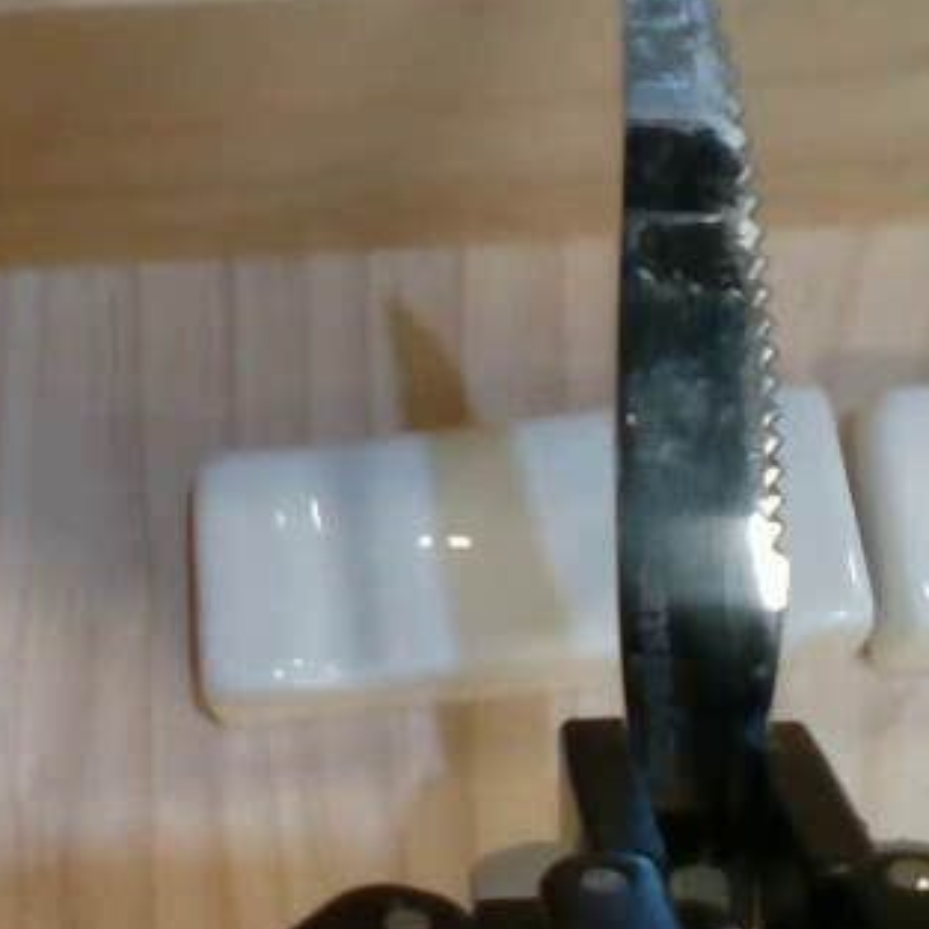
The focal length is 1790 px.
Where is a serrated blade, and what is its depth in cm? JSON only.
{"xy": [698, 443], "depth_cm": 17.2}
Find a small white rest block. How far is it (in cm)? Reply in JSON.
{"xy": [434, 568], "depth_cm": 28.2}
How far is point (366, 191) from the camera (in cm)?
28.9
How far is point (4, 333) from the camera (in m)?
0.32
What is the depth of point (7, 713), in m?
0.30
